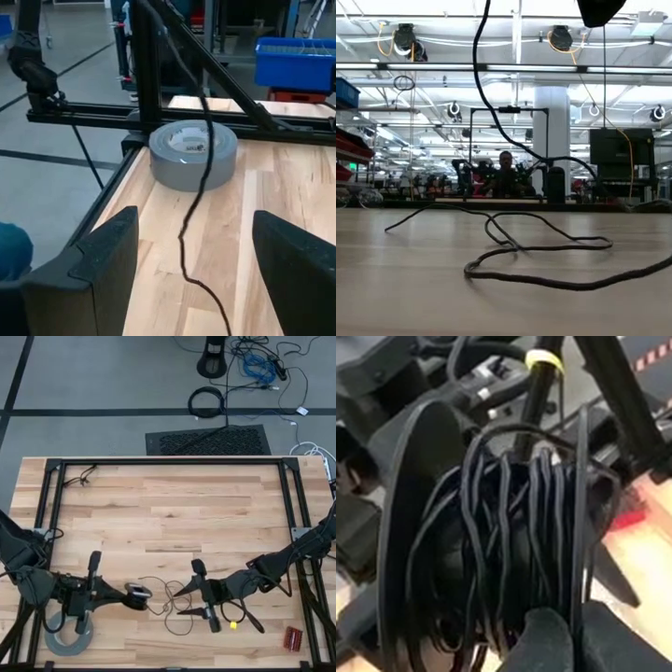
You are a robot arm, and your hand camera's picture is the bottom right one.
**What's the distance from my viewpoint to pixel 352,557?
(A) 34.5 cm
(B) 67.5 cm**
(B)

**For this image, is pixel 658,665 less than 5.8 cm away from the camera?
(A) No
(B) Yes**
(A)

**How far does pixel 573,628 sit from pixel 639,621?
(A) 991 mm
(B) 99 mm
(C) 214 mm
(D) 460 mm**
(D)

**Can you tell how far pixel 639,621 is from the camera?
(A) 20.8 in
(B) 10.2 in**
(A)

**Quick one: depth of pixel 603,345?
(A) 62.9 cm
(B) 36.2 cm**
(A)

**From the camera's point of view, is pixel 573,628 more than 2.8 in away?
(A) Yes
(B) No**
(A)

